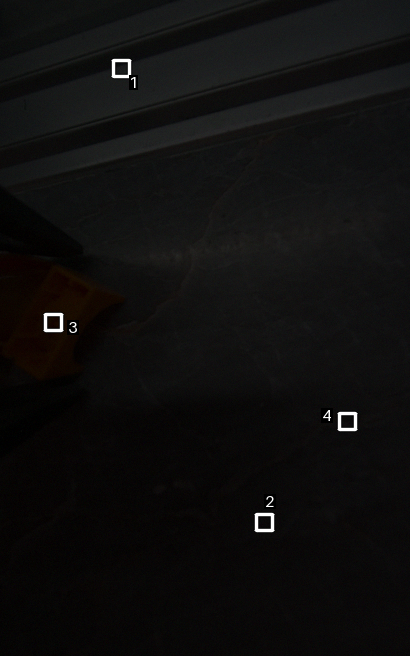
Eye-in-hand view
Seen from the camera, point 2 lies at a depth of 85 mm.
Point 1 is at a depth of 98 mm.
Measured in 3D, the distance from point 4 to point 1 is 150 mm.
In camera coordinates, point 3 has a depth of 80 mm.
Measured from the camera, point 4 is 81 mm away.
